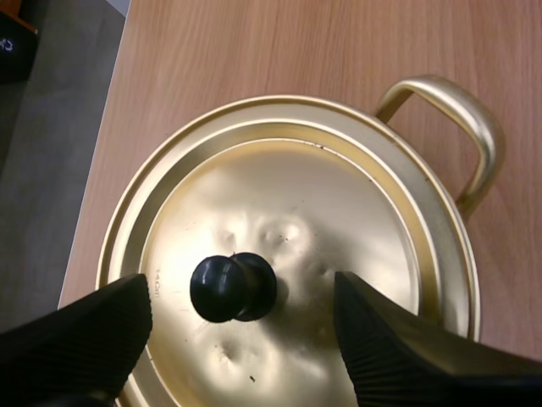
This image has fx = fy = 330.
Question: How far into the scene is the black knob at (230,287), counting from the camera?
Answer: approximately 11.2 cm

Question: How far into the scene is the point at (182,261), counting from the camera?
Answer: approximately 15.9 cm

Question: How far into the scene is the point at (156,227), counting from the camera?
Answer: approximately 17.0 cm

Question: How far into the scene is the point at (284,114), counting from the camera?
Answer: approximately 15.0 cm

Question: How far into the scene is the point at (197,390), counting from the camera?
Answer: approximately 14.4 cm

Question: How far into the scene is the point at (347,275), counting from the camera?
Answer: approximately 10.9 cm

